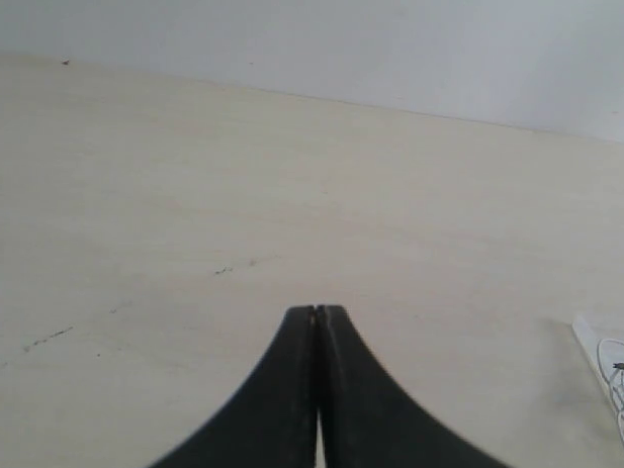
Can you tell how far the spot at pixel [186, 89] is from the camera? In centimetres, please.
61.1 centimetres

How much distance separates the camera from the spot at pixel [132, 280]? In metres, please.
0.353 metres

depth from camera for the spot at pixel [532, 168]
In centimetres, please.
59.8 centimetres

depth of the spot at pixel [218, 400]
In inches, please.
11.5 inches

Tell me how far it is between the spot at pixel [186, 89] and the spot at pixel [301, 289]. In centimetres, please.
35.7 centimetres

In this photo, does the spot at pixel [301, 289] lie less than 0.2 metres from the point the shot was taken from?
no

